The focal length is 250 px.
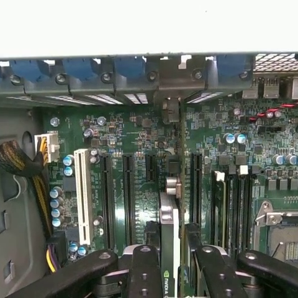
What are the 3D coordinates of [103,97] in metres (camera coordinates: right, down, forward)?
(-0.025, -0.029, 0.138)

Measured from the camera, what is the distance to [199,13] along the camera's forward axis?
6.7 cm

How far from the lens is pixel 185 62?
109mm

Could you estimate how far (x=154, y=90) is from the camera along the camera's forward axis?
0.114m

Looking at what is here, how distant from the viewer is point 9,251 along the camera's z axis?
0.587 feet

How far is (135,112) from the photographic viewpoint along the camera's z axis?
22.0 cm

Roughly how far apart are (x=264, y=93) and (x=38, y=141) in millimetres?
190

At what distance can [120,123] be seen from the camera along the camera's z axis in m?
0.222

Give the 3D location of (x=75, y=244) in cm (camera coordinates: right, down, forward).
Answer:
(-6.8, 9.0, 22.9)

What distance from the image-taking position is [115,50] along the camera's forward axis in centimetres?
6.8

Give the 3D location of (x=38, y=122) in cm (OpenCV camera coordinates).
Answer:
(-9.9, -2.4, 22.2)

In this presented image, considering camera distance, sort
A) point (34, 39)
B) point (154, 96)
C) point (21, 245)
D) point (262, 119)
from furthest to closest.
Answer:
point (262, 119) → point (21, 245) → point (154, 96) → point (34, 39)

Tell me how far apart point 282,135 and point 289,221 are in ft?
0.272

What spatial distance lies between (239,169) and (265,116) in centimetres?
5.3

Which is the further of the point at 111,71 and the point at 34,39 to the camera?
the point at 111,71

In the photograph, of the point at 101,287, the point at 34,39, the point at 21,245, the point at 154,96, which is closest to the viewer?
the point at 34,39

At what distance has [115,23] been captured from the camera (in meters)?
0.067

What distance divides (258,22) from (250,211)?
0.198m

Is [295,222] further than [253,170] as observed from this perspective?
Yes

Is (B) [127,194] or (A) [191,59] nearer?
(A) [191,59]

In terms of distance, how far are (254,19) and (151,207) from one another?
0.619ft

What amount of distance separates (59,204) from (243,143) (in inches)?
7.00

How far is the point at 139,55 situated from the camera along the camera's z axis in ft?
0.229
